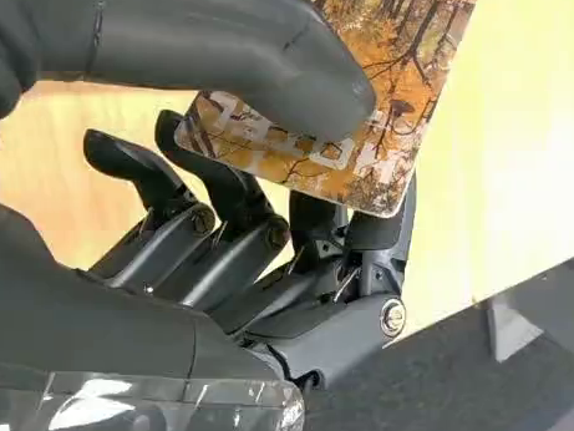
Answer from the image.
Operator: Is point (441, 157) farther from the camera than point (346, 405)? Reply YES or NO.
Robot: NO
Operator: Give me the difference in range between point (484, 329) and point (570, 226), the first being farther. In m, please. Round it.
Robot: 1.1 metres
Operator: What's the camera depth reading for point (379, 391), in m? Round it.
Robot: 1.4 metres
